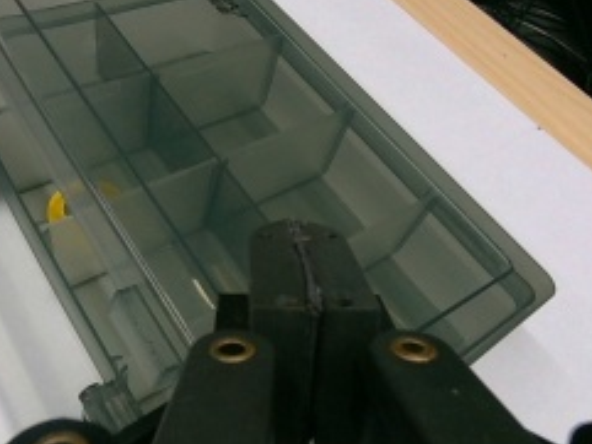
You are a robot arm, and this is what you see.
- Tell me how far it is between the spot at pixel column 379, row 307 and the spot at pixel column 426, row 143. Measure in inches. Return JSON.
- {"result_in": 8.5}
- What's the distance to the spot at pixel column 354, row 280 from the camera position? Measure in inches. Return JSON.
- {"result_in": 3.4}
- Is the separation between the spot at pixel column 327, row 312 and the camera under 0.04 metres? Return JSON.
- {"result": false}
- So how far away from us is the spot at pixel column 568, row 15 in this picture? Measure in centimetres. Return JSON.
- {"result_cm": 166.0}
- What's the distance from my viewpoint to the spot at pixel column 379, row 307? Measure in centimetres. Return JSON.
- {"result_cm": 7.9}
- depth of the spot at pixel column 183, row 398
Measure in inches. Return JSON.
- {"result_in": 2.4}
